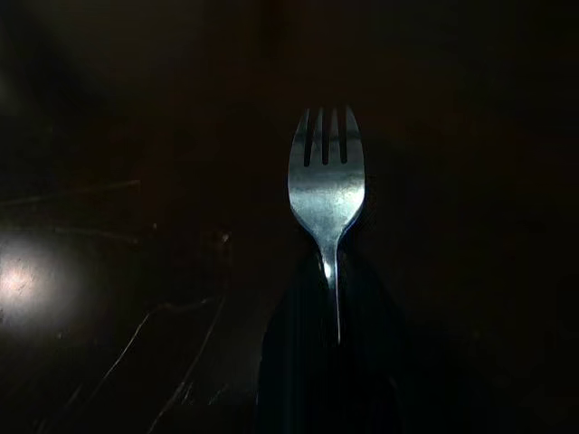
The spot at <508, 395> vs the spot at <434, 228>, which is nearer the lens?
=> The spot at <508, 395>.
Estimate the camera's range to the spot at <475, 298>. (in meters) Roughly is fine.
=> 0.11 m.
From the camera, how far is the fork at <327, 176> in meters? Roughly is fine.
=> 0.11 m.
what depth is the spot at <86, 371> at
(in meters) Roughly is fine.
=> 0.11 m.
What's the depth to the spot at <317, 240> in meters? Roughly is fine.
=> 0.10 m.
